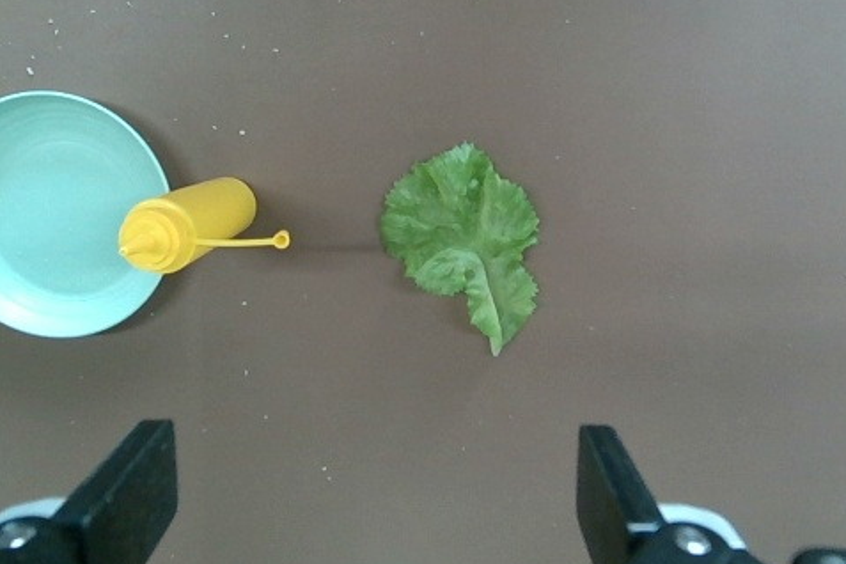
Would a block dropped immediately to the image-left of the green lettuce leaf crowd the space between the green lettuce leaf and the yellow squeeze bottle at <188, 224>?
yes
If a reach ended at the green lettuce leaf instead of the yellow squeeze bottle at <188, 224>, which way must the arm go to fix it, left or right?
left
